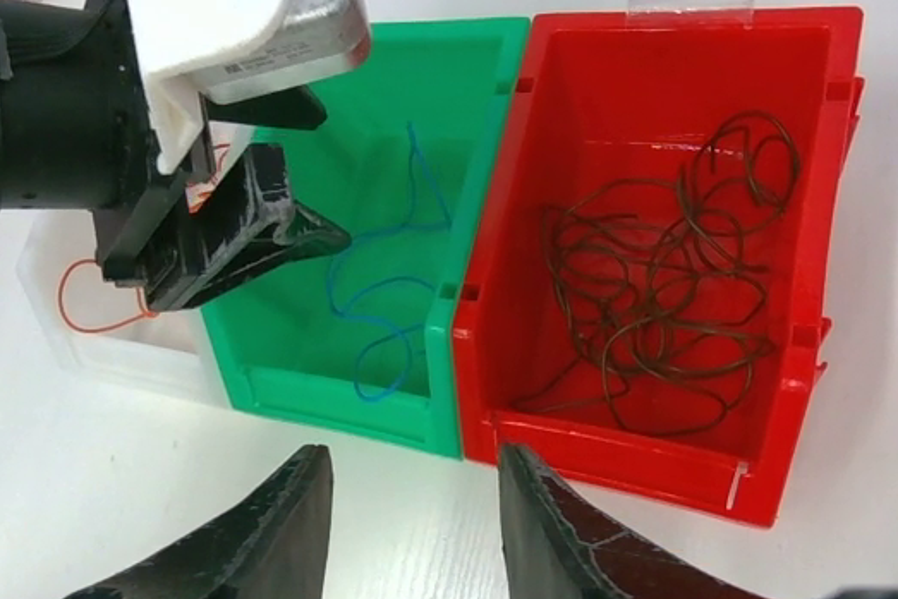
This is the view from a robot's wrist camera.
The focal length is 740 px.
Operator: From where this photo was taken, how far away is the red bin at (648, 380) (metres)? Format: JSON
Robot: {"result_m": 0.316}
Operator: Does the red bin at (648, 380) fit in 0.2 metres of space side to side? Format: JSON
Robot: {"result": true}
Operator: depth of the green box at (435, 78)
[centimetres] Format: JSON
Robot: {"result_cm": 34.2}
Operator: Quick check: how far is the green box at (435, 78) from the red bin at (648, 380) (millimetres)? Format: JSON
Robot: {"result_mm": 168}
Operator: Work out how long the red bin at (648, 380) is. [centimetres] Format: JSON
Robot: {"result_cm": 17.9}
